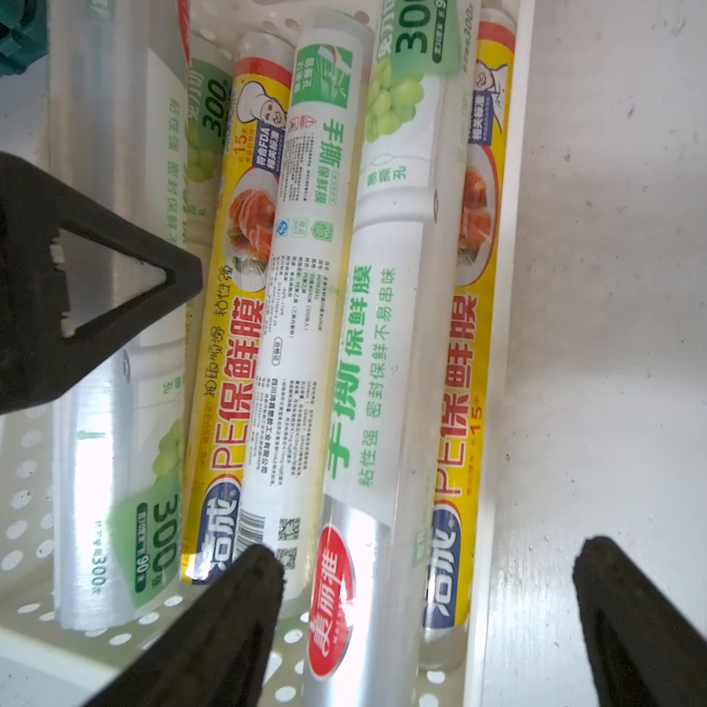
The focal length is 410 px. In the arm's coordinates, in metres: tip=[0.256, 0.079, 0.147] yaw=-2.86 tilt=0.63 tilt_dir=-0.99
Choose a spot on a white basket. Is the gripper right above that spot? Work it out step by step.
White basket: at (7, 602)
Going straight down, the gripper lands at: (462, 483)
Gap right in the image: about -0.234 m
Gap up in the image: about -0.063 m
Image right, in the arm's axes = (cos(yaw), sin(yaw)) = (cos(-2.86), sin(-2.86)) = (-0.961, -0.278)
Image up, in the arm's axes = (-sin(yaw), cos(yaw)) = (0.278, -0.961)
Move = gap right * image right + gap up * image up = -0.234 * (-0.961, -0.278) + (-0.063) * (0.278, -0.961) = (0.207, 0.126) m
Target = tip + move = (0.256, 0.079) + (0.207, 0.126) = (0.463, 0.205) m
Distance to move = sqrt(0.207^2 + 0.126^2) = 0.242 m
Lined up (within 0.02 m)? 0.242 >= 0.02, so no
